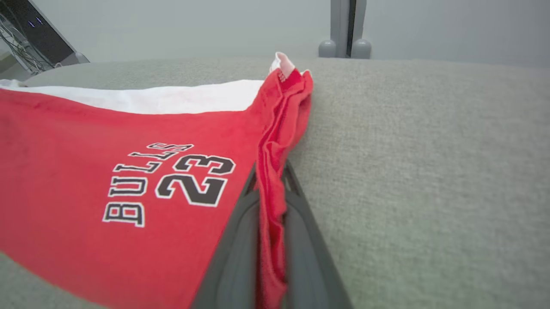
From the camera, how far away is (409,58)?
433 mm

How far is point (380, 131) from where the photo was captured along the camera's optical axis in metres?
0.135

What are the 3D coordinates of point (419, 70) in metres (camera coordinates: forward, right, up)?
(0.179, 0.126, 0.070)

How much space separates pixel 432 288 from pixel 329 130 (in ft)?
0.316

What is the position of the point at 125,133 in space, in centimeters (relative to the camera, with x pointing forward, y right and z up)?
(16.0, -11.3, 1.4)

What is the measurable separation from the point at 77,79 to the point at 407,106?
1.390 ft

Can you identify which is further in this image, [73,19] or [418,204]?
[73,19]

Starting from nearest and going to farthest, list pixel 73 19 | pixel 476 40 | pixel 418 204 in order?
pixel 418 204
pixel 476 40
pixel 73 19

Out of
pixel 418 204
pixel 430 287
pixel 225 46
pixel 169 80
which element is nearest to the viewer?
pixel 430 287

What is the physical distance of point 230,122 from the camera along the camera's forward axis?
154 millimetres

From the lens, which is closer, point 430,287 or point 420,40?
point 430,287

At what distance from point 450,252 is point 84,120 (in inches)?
10.50

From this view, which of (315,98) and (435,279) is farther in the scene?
(315,98)

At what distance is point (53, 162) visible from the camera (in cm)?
14.5

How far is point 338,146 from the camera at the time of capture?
133mm

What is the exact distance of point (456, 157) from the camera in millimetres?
115

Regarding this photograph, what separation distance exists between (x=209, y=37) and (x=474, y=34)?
1.895 feet

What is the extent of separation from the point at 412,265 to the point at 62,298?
0.164 m

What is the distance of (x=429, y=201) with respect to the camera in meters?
0.102

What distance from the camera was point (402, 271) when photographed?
0.283 ft

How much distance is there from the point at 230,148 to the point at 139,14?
686 mm

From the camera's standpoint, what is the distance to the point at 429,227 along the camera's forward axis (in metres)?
0.095

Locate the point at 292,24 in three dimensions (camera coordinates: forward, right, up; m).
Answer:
(0.461, 0.041, 0.279)
